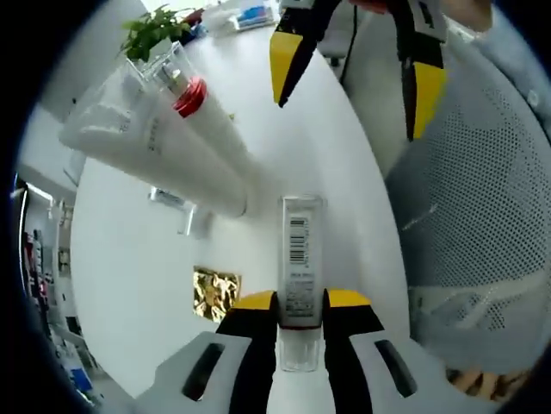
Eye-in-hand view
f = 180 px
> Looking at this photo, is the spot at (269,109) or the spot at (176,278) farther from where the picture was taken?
the spot at (269,109)
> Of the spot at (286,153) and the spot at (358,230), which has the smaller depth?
the spot at (358,230)
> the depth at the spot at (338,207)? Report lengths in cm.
18.4 cm
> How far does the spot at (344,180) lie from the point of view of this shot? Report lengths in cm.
19.1 cm
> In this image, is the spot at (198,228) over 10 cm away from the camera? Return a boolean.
true
